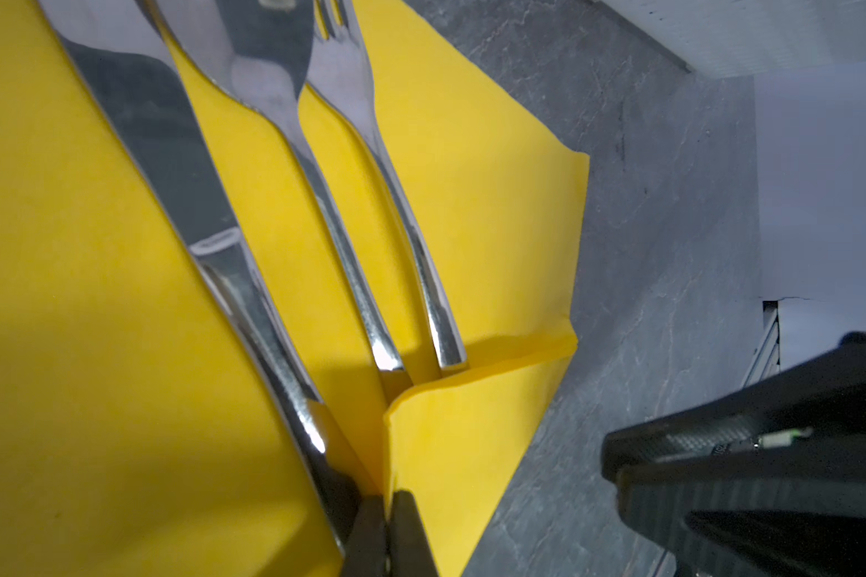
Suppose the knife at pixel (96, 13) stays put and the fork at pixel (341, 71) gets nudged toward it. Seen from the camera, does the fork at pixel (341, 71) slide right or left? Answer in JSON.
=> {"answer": "left"}
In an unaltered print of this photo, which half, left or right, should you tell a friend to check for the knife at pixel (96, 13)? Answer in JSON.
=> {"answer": "left"}
